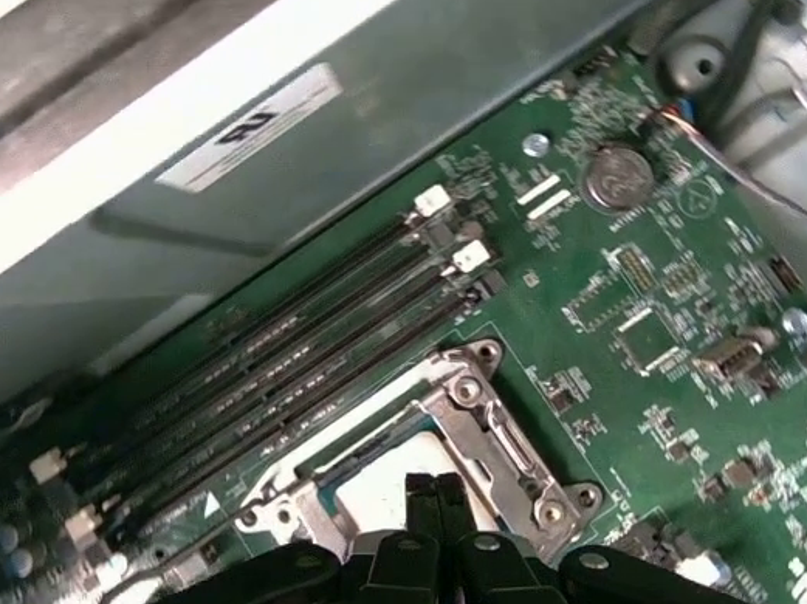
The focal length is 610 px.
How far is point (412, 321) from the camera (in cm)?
19.7
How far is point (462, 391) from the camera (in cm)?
19.3
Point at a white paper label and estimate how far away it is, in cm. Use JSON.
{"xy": [316, 87], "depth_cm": 9.4}
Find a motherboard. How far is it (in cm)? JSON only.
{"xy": [559, 319], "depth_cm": 19.8}
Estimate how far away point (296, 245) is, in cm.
20.3
